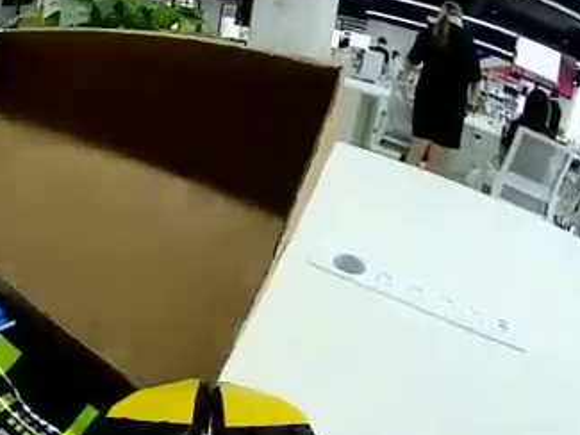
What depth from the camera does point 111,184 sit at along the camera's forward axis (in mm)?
191

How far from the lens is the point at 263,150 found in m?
0.18

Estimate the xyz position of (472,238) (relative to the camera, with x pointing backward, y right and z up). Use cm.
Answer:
(-61.7, 32.8, -3.7)

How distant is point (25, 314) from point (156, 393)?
0.13m

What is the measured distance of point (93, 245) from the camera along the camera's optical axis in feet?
0.58

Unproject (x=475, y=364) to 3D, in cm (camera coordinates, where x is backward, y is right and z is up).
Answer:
(-33.0, 19.6, -14.6)

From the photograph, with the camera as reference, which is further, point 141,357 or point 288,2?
point 288,2

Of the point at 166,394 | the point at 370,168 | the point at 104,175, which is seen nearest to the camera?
the point at 166,394

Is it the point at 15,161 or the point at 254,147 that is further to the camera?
the point at 15,161

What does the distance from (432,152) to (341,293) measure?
247.7cm

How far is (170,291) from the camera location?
164 mm

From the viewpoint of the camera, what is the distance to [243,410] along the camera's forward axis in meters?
0.09

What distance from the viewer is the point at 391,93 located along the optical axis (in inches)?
113.32

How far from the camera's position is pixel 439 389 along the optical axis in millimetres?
294

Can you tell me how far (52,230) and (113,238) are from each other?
43 mm

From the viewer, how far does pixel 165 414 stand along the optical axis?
8.3 cm

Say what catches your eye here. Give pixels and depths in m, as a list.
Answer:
- table [473, 425]: 0.260 m

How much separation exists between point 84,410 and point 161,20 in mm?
560
